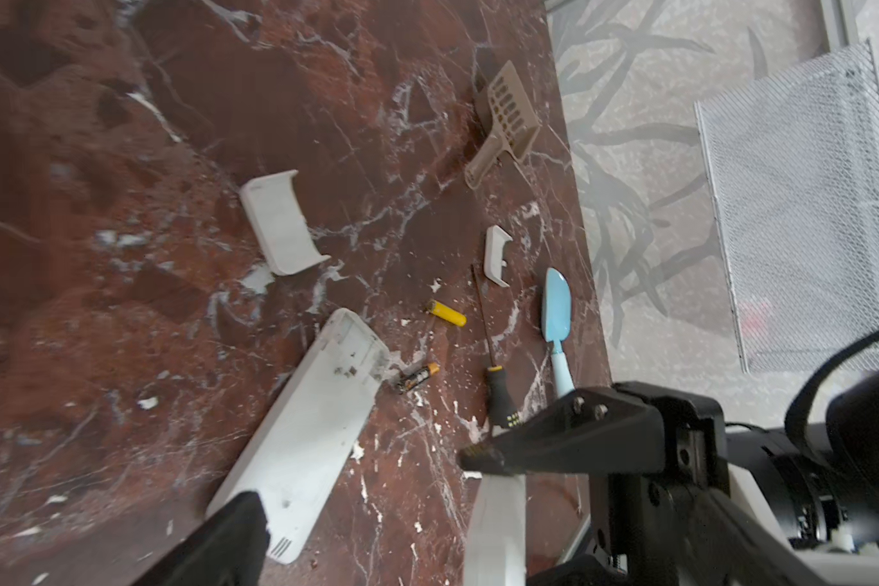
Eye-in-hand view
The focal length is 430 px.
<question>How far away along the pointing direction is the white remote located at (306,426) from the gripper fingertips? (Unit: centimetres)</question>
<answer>12.0 cm in the pointing direction.</answer>
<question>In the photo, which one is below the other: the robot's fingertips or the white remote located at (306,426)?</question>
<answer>In the photo, the robot's fingertips are below the white remote located at (306,426).</answer>
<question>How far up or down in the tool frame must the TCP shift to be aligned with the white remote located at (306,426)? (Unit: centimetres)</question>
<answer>Move 9.4 cm down.</answer>
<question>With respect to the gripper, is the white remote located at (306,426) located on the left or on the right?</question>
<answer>Left!</answer>
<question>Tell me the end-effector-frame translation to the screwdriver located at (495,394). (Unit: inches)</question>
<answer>It's 0.8 in to the right, 7.7 in down and 10.1 in forward.</answer>
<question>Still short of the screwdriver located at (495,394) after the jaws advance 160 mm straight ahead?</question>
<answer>Yep.</answer>
